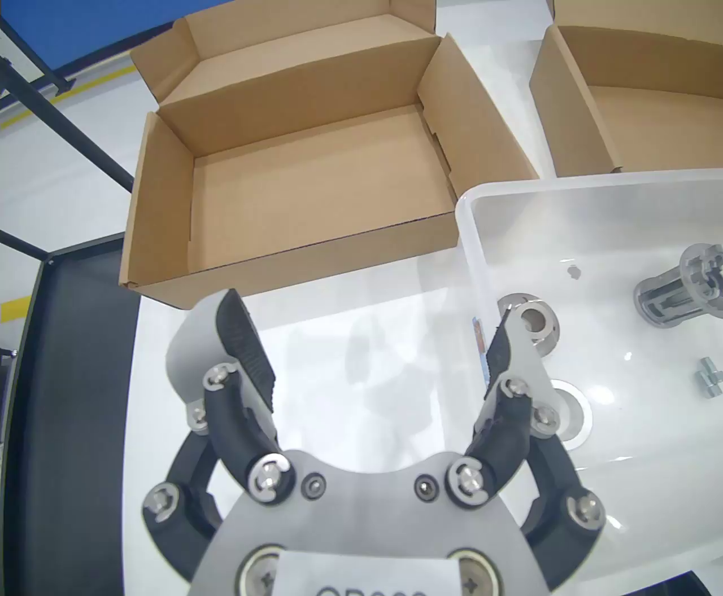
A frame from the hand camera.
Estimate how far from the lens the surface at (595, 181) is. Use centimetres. 15.4 centimetres
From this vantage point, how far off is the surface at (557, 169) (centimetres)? 26.7 centimetres
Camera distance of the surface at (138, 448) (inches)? 9.2 inches
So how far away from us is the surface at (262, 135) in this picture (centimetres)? 31.9 centimetres
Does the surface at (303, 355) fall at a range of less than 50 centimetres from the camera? yes
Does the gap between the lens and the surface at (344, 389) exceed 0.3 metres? no
